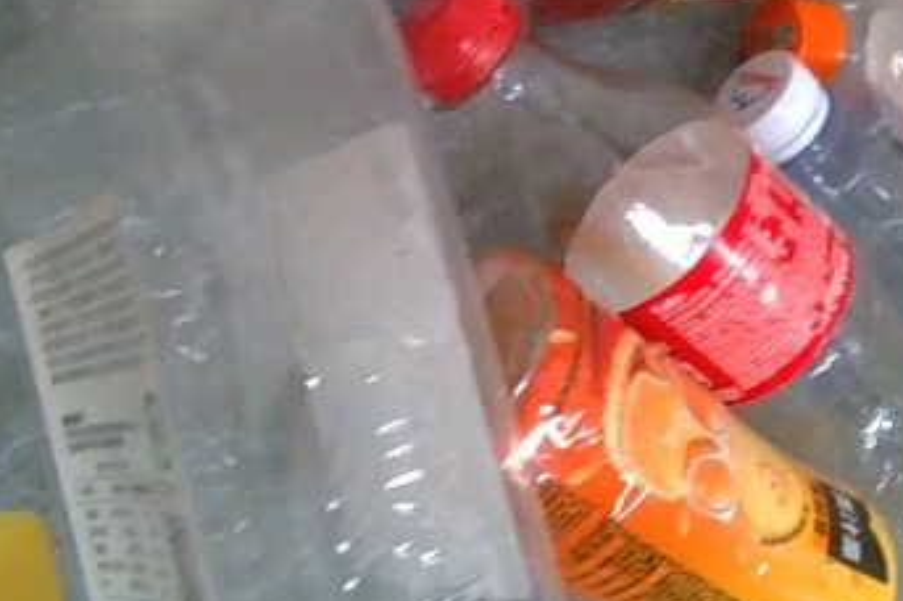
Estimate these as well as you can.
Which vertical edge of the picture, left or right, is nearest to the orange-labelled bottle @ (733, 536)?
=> right
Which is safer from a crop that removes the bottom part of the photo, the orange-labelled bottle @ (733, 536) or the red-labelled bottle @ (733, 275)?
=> the red-labelled bottle
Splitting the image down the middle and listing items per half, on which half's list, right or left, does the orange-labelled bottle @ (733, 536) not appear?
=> left
